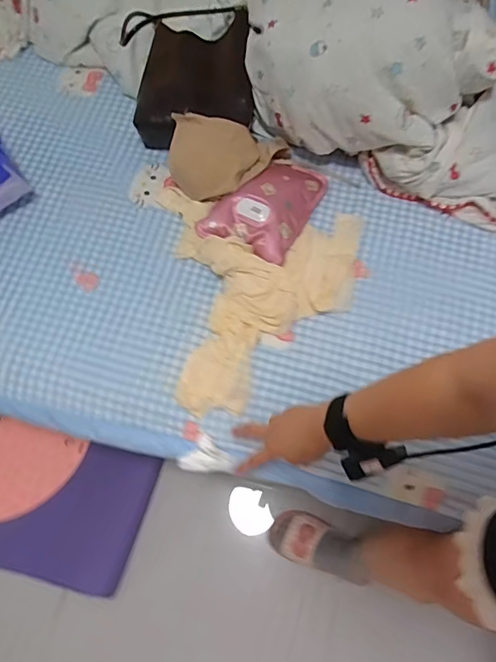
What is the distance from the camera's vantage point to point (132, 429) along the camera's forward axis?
2.533ft

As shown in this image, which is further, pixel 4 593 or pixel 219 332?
pixel 4 593

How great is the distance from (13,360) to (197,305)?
0.321 m

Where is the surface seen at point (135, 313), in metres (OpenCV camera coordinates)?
(-0.195, -0.032, 0.826)

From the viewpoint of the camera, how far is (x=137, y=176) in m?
0.929

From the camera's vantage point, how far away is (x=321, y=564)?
1.032 meters

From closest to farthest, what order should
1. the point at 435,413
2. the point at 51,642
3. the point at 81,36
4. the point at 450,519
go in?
the point at 435,413 < the point at 450,519 < the point at 81,36 < the point at 51,642

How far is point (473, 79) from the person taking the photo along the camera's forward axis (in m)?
0.732

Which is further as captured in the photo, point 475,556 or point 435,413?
point 475,556

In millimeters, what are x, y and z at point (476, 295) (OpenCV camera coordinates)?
(404, -64, 806)

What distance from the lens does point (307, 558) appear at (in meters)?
1.042

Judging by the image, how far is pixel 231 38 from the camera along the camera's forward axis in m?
0.883

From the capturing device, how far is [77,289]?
33.33 inches

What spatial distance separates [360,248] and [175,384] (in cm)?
40.9

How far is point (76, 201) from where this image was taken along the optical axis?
918mm

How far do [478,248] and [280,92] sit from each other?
462mm

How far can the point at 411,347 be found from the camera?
0.780m

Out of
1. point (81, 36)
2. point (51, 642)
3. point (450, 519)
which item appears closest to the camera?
point (450, 519)

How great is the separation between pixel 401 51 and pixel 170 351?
1.997 ft

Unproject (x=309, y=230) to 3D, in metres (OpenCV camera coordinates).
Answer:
(0.116, -0.189, 0.857)

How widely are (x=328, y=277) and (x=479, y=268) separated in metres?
0.278

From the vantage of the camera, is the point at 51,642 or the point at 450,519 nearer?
the point at 450,519

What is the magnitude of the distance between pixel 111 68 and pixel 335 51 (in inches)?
20.59
